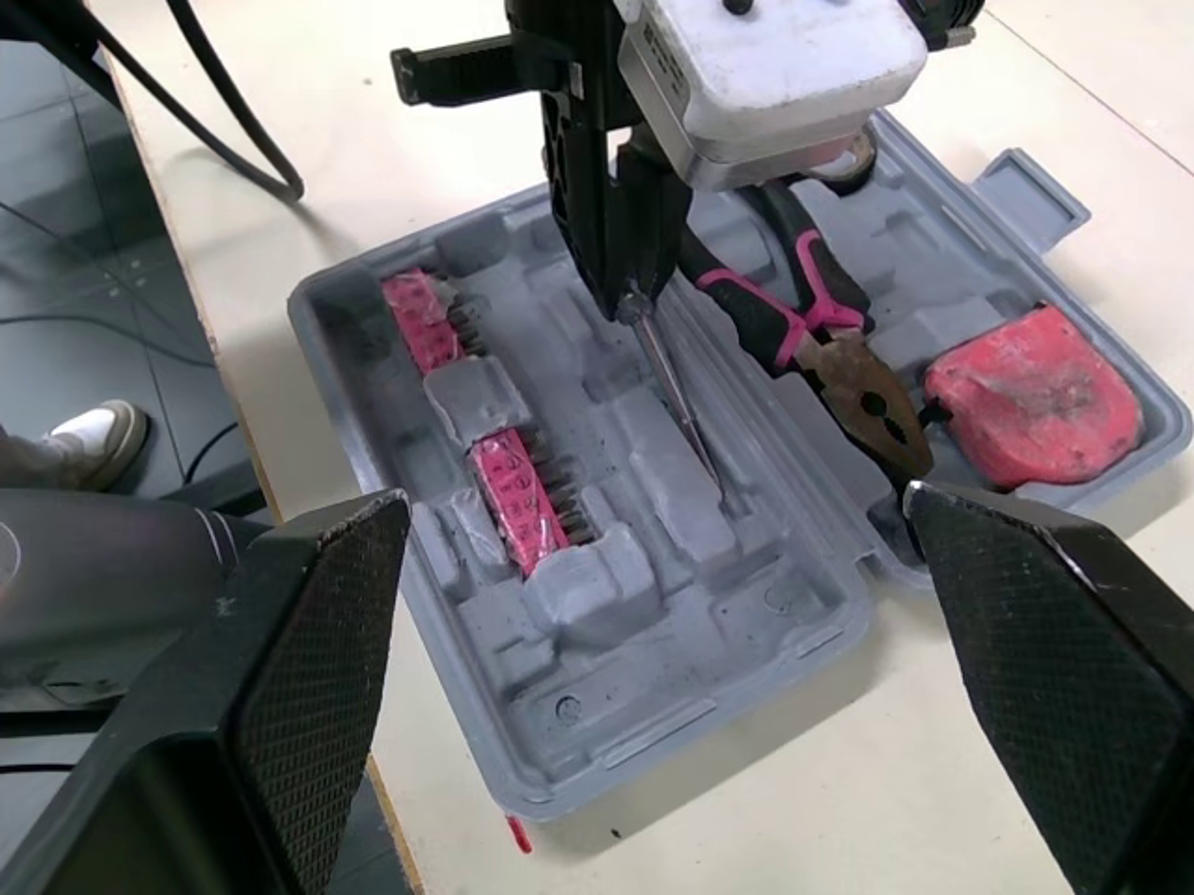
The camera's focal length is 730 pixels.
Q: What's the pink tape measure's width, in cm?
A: 5.9
